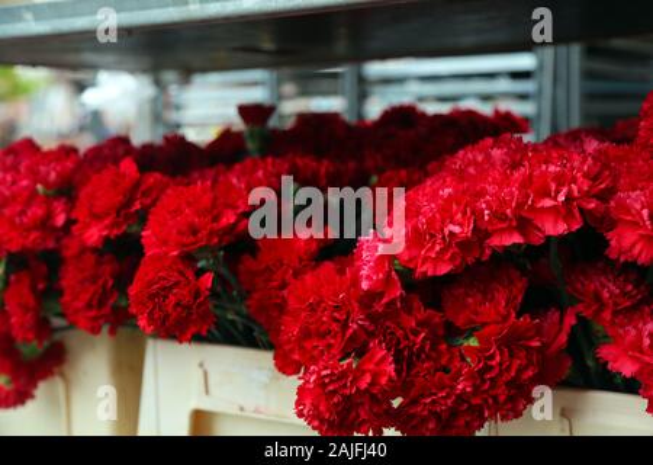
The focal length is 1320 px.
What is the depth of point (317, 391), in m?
0.82
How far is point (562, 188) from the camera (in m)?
0.80
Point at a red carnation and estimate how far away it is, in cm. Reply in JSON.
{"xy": [319, 318], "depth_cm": 83.7}
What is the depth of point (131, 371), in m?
1.10
